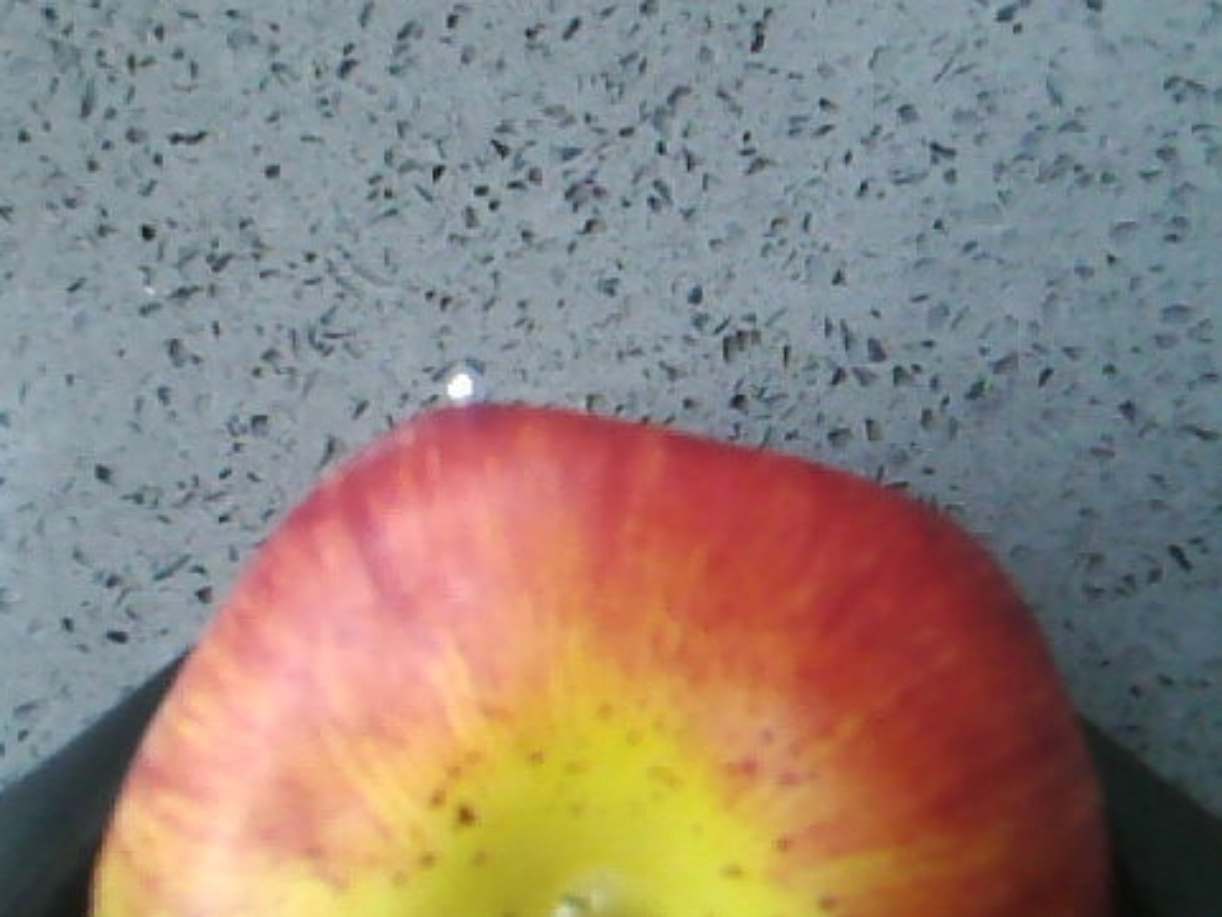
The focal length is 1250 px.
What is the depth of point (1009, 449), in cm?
15.1
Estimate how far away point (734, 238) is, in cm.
15.4
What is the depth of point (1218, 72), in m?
0.161
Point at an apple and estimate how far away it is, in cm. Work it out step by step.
Position in the image: (596, 742)
Edge pixels: (146, 738), (1080, 738)
Size in the image = 1080 - 146 = 934 px
Physical size ≈ 5.9 cm
Distance from the camera = focal length · physical size / size in the image = 1250 · 5.9 / 934 = 7.9 cm
